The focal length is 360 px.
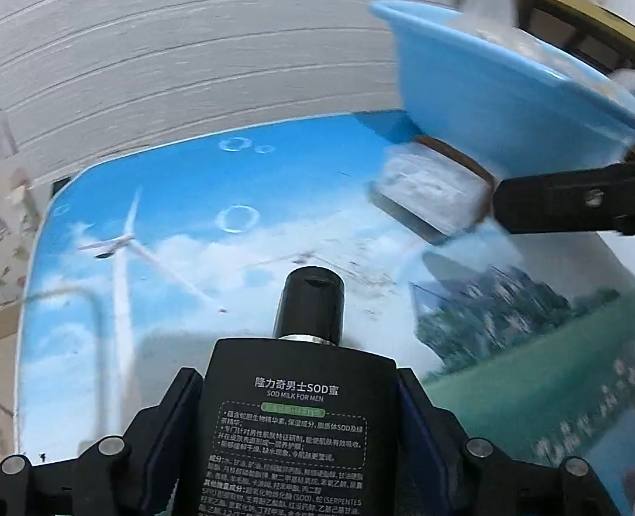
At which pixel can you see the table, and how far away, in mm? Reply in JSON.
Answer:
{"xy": [204, 218], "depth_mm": 184}

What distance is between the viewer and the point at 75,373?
0.384 feet

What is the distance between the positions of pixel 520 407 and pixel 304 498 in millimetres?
96

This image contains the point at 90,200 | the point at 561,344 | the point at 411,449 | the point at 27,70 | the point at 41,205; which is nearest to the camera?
the point at 411,449

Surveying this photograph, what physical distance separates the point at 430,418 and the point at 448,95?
19.1cm

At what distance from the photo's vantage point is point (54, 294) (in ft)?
0.469

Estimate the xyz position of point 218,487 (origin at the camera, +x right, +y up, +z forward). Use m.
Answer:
(-0.025, -0.059, 0.077)

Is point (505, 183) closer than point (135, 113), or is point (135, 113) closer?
point (505, 183)

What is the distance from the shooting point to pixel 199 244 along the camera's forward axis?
0.558 feet

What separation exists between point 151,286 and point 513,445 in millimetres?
167

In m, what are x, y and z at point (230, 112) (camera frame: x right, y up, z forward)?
(-0.158, 0.274, 0.620)

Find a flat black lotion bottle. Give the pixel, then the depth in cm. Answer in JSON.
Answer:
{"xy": [284, 477], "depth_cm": 8.0}

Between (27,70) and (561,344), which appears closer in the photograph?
(561,344)

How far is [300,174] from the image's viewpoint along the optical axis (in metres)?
0.216

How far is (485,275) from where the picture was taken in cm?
16.7

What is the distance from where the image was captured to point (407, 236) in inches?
7.18

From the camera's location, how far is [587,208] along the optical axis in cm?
8.3

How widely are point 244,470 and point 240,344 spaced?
0.130 ft

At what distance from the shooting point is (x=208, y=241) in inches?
6.76
